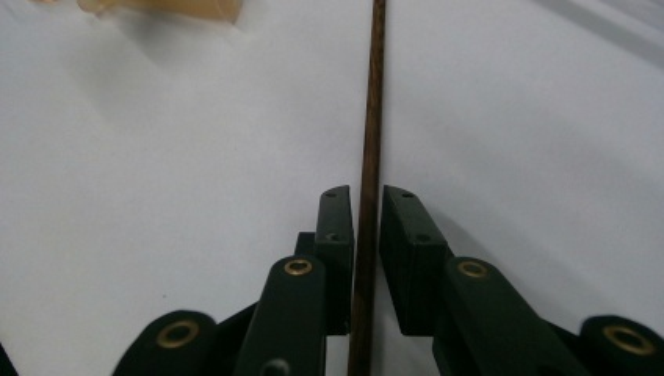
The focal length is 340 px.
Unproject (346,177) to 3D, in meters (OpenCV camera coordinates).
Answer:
(0.005, -0.004, 0.123)

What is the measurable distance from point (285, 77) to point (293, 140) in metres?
0.030

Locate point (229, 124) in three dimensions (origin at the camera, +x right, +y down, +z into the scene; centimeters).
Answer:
(-4.2, -2.6, 13.8)

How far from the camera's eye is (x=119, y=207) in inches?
5.17

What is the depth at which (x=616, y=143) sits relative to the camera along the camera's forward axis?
11.5 centimetres

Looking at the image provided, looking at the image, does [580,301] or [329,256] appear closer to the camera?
[329,256]

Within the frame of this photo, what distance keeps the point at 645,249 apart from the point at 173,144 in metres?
0.168

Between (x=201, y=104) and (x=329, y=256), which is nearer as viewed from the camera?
(x=329, y=256)

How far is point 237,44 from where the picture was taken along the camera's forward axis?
0.495ft

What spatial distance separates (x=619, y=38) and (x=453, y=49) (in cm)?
6.1

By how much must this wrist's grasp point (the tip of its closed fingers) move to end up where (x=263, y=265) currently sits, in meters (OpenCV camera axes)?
(-0.032, 0.020, 0.005)

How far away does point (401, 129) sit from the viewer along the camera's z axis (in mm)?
128

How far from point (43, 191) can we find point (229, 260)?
8.8 centimetres

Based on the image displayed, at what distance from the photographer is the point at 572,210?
0.361 feet

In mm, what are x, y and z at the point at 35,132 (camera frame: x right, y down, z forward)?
(-131, -25, 149)

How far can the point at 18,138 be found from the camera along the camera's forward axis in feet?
0.489

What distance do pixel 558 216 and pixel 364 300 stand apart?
71mm

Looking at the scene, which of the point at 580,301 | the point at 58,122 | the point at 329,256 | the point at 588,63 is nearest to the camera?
the point at 329,256

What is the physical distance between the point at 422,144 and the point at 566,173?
0.048 meters

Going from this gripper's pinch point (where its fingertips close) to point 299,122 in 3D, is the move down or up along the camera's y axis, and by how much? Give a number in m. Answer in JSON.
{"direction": "up", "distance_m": 0.032}

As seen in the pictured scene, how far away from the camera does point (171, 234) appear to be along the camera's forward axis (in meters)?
0.125

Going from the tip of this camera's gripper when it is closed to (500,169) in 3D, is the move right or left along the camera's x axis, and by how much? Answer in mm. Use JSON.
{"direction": "right", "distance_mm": 50}

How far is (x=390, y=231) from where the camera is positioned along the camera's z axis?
0.279ft

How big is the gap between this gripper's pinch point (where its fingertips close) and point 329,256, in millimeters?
43

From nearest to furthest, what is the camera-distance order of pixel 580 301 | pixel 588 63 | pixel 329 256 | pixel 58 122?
pixel 329 256 → pixel 580 301 → pixel 588 63 → pixel 58 122

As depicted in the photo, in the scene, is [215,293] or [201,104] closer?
[215,293]

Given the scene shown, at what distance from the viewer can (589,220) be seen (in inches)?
4.27
